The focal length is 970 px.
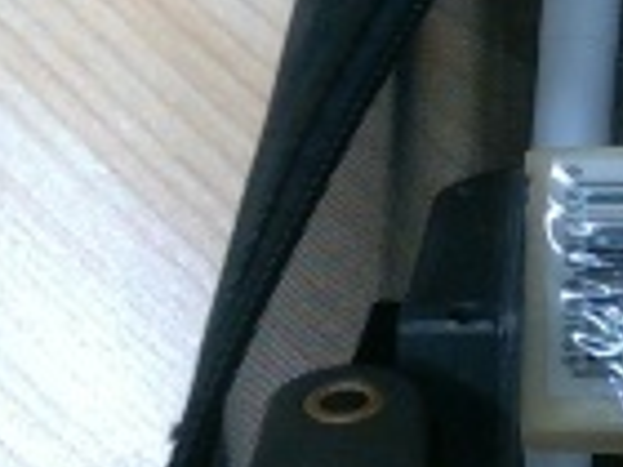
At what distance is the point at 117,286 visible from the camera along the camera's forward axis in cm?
16.6

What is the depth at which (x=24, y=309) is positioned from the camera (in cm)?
16.8

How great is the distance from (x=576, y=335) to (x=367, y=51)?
34 millimetres

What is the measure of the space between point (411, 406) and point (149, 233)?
100 millimetres

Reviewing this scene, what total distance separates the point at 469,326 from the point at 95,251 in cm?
10.2

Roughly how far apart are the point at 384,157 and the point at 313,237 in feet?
0.06

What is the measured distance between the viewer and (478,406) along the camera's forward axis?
0.253 ft

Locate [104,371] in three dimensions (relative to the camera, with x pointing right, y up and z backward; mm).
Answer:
(-31, -22, -163)

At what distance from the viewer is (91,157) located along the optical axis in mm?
171

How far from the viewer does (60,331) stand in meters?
0.17

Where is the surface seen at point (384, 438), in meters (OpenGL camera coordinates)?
(0.005, -0.015, -0.070)

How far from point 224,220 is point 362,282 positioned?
0.082 ft

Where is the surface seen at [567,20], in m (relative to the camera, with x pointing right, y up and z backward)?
(0.037, 0.031, -0.136)

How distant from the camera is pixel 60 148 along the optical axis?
0.566ft

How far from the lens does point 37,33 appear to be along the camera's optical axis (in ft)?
0.58

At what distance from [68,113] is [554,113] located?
0.08 meters

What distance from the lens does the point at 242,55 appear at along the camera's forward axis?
168mm

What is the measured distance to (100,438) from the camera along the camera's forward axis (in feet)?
0.53
